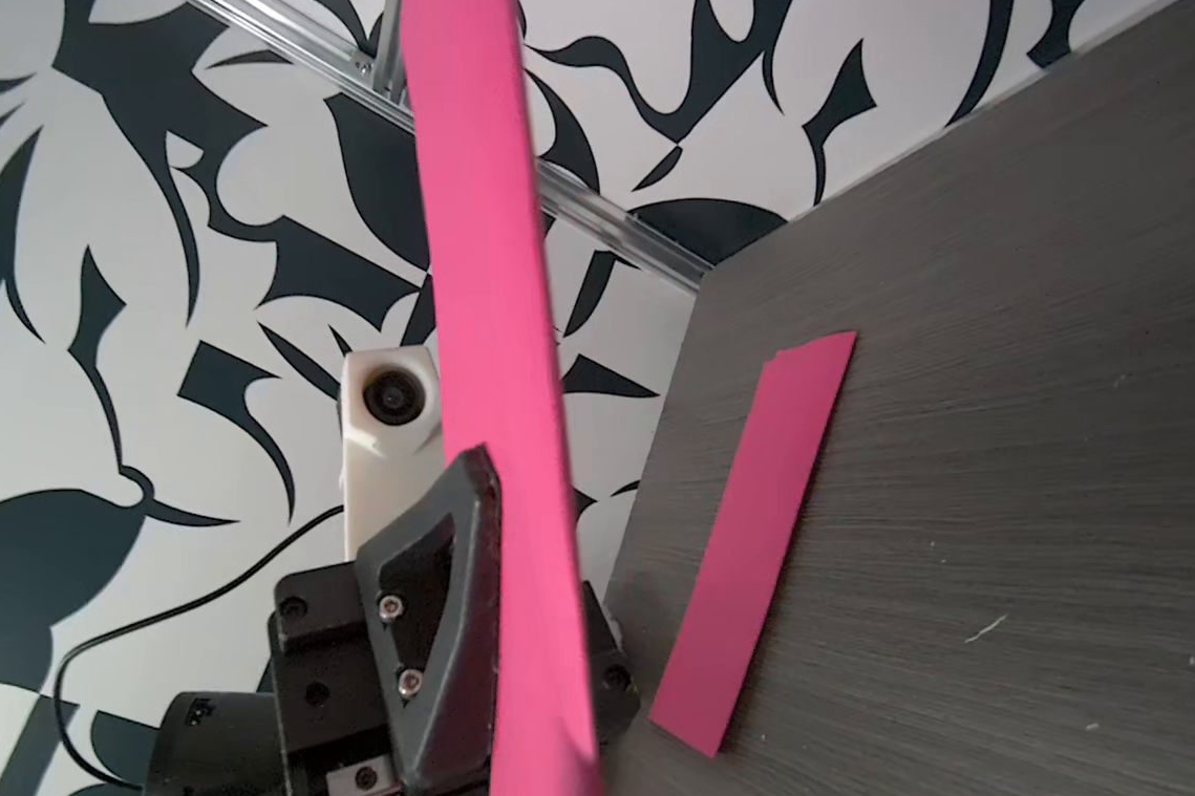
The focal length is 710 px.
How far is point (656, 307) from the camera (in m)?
0.844
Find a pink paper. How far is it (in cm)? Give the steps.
Pixel: (805, 371)
Edges: (683, 740), (814, 341)
Apparent size = sqrt((814 - 683)^2 + (740 - 341)^2) = 420 px
Physical size: about 30.7 cm
Distance = focal length * physical size / apparent size = 710 * 30.7 / 420 = 51.9 cm
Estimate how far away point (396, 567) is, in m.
0.191
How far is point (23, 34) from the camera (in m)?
0.636
